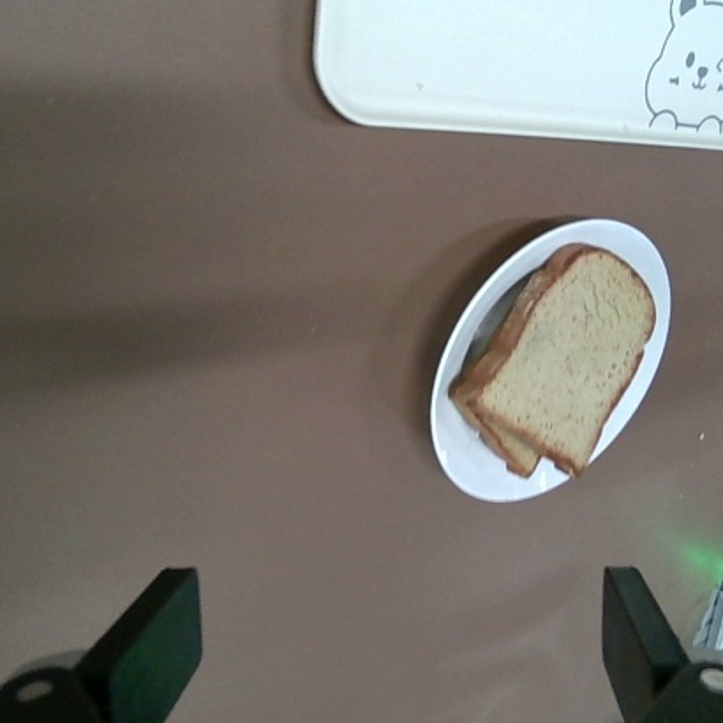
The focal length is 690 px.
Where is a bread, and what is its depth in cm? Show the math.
Pixel: (559, 360)
Edge pixels: (498, 453), (633, 272)
Apparent size = sqrt((633 - 498)^2 + (453 - 272)^2) = 226 px
Real size ≈ 15.8 cm
Depth = focal length * real size / apparent size = 690 * 15.8 / 226 = 48.2 cm
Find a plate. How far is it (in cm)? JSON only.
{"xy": [478, 473], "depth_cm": 50.2}
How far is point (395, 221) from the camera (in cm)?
40.0
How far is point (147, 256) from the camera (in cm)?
32.8
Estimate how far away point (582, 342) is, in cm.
45.7
